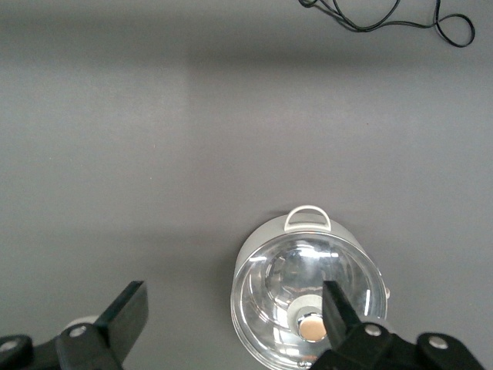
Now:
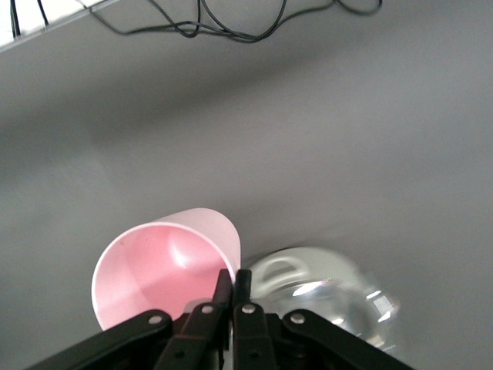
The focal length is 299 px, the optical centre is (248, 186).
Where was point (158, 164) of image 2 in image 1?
[233, 99]
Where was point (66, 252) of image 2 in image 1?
[122, 142]
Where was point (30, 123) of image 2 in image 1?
[143, 23]
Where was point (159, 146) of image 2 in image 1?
[240, 84]
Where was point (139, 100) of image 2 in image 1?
[241, 40]
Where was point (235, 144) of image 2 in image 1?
[304, 108]
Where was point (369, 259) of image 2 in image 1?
[375, 254]
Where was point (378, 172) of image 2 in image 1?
[413, 181]
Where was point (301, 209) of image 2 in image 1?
[336, 186]
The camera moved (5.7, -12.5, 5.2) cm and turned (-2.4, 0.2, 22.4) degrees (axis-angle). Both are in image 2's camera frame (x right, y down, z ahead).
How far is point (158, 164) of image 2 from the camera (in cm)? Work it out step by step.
In image 1: (233, 99)
Lens distortion: small
Without the rotation = (233, 99) rotated by (2.4, -0.2, -22.4) degrees = (197, 98)
Parallax in y = 98 - 164 = -66 px
Pixels from centre = 98 - 186 = -88 px
Depth = (focal length × move down - pixels from centre × move ahead) / parallax = (299 × (-12.5) - (-88) × 5.2) / (-66) = (-3737.5 - (-457.6)) / (-66) = -3279.9 / (-66) = 49.7 cm
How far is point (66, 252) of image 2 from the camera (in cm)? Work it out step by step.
In image 1: (122, 142)
Lens distortion: small
Without the rotation = (122, 142) rotated by (2.4, -0.2, -22.4) degrees = (111, 181)
Parallax in y = 181 - 252 = -71 px
Pixels from centre = 181 - 186 = -5 px
Depth = (focal length × move down - pixels from centre × move ahead) / parallax = (299 × (-12.5) - (-5) × 5.2) / (-71) = (-3737.5 - (-26)) / (-71) = -3711.5 / (-71) = 52.3 cm
